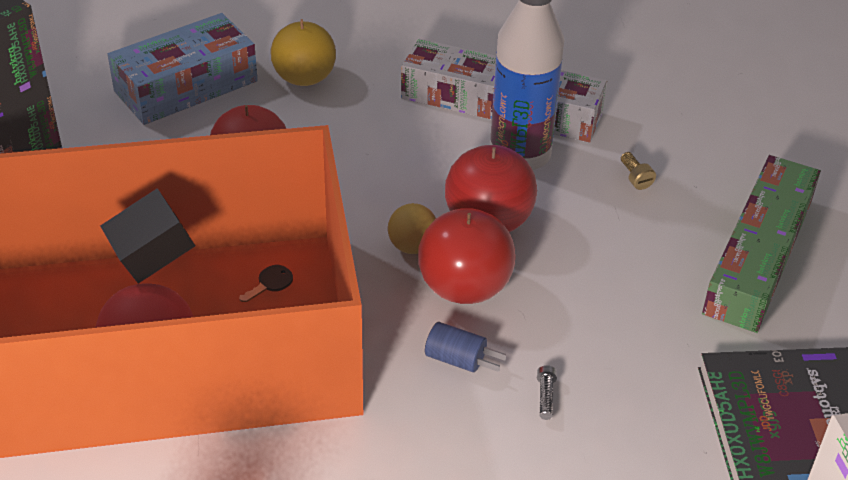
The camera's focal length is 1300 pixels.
Give me the depth of the key at (270, 281). Roughly is fine. Don't use digits.

one thousand sixty-eight millimetres

what is distance of the plug at (460, 348) to the camera
Roughly is fine. Don't use digits.

nine hundred ninety-six millimetres

Which of the two, the spot at (239, 148) or the spot at (141, 138), is further from the camera?

the spot at (141, 138)

How far does the box at (761, 244) lie from the point of view of this shot? Roughly is fine. Don't use digits.

one thousand sixty-six millimetres

So how far is the spot at (557, 97) from the box at (761, 244)? Roughly is fine. Don't use digits.

two hundred twenty-three millimetres

